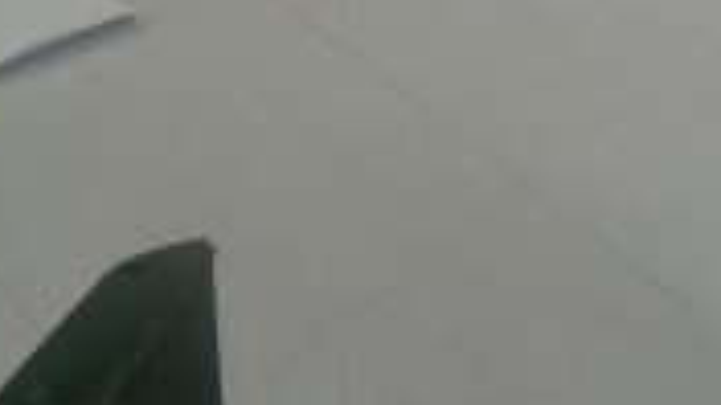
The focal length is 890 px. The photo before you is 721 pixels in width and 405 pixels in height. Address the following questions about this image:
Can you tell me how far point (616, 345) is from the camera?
15.8 cm

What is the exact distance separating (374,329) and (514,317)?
26mm

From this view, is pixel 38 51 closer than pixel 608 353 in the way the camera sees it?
No

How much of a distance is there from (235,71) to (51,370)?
0.447 feet

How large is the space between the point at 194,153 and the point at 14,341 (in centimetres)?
5.2

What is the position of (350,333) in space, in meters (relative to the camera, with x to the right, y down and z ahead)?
(-0.002, 0.023, 0.158)

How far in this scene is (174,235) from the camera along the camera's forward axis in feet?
0.560

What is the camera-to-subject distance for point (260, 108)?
0.640 ft

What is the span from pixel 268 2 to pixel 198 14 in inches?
0.67

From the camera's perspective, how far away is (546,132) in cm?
19.4

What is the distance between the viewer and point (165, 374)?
0.082 metres

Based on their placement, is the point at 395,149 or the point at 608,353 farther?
the point at 395,149

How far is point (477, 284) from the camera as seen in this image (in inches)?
6.51

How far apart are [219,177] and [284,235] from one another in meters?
0.020

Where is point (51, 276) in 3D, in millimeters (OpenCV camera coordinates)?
(-55, 14, 163)

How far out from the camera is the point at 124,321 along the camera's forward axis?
81 mm

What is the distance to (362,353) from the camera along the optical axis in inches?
6.09

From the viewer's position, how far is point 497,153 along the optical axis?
189 mm

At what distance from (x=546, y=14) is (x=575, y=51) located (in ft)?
0.049

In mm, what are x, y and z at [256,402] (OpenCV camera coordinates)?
(-17, 33, 148)
